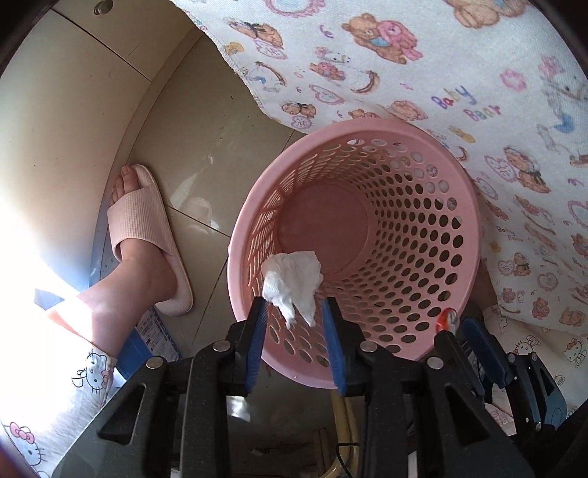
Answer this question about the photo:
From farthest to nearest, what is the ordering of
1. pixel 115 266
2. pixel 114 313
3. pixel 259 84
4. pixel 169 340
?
pixel 169 340
pixel 115 266
pixel 114 313
pixel 259 84

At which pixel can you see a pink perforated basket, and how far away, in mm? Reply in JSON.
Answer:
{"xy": [235, 257], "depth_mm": 149}

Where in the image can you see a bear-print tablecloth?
(441,74)

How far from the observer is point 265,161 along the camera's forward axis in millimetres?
334

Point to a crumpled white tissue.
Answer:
(291,283)

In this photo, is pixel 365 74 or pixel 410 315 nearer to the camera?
pixel 365 74

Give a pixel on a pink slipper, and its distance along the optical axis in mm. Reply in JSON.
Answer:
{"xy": [143, 228], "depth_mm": 284}

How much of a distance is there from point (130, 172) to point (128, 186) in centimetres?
2.7

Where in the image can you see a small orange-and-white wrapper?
[446,318]

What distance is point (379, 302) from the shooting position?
0.296 meters

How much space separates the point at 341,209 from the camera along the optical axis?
366 millimetres

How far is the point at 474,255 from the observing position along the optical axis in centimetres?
17.6

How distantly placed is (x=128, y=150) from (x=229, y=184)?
0.203 m

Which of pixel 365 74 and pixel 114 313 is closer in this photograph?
pixel 365 74

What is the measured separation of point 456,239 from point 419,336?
11.7 cm

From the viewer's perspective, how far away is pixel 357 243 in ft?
1.241

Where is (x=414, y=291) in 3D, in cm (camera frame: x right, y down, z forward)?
(15.7, 5.9, 25.8)

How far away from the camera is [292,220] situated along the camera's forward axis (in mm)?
362

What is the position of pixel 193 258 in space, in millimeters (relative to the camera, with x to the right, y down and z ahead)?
(-173, 23, 368)

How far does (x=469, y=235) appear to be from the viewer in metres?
0.179

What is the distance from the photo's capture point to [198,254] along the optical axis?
36.7cm

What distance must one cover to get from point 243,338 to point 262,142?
0.313 metres
